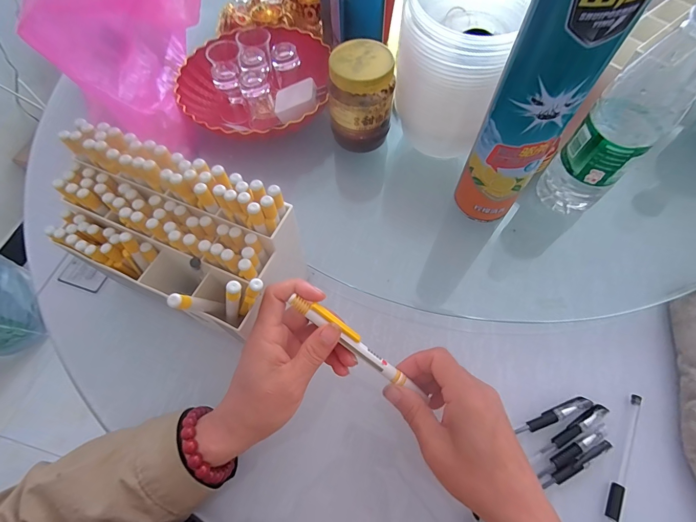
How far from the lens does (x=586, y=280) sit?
15.24 inches

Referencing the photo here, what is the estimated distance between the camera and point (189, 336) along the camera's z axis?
1.212 ft

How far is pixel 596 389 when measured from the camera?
0.335 metres

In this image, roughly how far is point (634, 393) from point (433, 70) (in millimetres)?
368

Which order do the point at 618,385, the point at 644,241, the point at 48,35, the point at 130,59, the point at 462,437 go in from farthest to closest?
the point at 644,241, the point at 130,59, the point at 618,385, the point at 48,35, the point at 462,437

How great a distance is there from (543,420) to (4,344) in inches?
56.63

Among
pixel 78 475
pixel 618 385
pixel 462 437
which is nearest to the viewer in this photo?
pixel 462 437

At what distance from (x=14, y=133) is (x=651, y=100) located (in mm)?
1719

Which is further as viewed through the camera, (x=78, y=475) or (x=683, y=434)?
(x=683, y=434)

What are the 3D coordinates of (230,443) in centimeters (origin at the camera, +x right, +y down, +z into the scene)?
(-8.5, 13.2, 24.8)

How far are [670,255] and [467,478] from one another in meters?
0.628

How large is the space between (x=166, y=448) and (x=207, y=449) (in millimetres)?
33

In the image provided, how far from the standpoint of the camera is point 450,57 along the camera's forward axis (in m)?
0.320

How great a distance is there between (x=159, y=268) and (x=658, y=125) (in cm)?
44.4

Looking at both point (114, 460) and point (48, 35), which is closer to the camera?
point (114, 460)

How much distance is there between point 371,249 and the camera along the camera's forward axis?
21.84 inches

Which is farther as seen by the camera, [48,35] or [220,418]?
[48,35]

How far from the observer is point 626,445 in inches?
12.14

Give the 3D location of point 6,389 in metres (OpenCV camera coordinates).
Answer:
(-1.094, 0.412, 1.101)

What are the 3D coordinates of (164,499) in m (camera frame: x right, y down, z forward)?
(-0.136, 0.176, 0.254)

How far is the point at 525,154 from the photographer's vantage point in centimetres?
29.3

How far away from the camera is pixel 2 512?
0.824 ft

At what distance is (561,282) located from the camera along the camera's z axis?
391 millimetres
